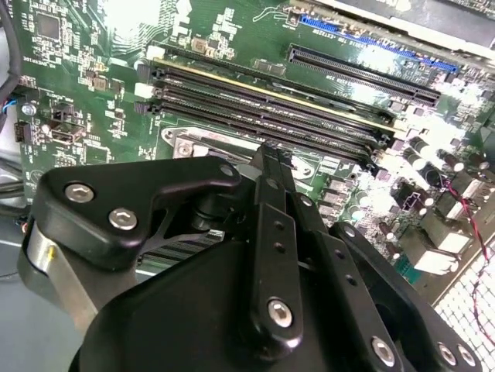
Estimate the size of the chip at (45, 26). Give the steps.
Actual size ≈ 1.2 cm
Edges: (37, 26), (59, 26)
Size in the image = 59 − 37 = 22 px
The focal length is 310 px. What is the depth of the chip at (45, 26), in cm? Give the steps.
Depth = focal length × actual size / size in the image = 310 × 1.2 / 22 = 16.9 cm
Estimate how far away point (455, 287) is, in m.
0.206
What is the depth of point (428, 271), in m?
0.212
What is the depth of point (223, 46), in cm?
17.0
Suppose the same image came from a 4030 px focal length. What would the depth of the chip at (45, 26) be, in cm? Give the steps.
Depth = focal length × actual size / size in the image = 4030 × 1.2 / 22 = 219.8 cm
